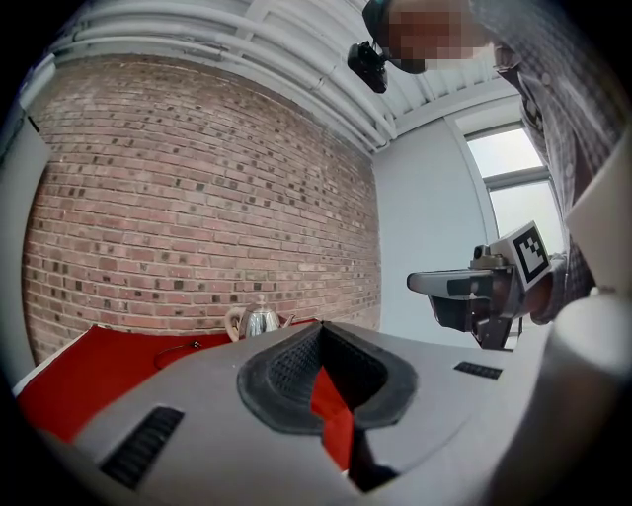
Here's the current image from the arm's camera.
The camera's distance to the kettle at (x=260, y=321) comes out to 42.9 cm.
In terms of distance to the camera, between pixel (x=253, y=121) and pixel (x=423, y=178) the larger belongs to pixel (x=423, y=178).
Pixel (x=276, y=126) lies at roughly 86.2 cm from the camera.
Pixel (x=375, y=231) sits 154.6 cm from the camera.
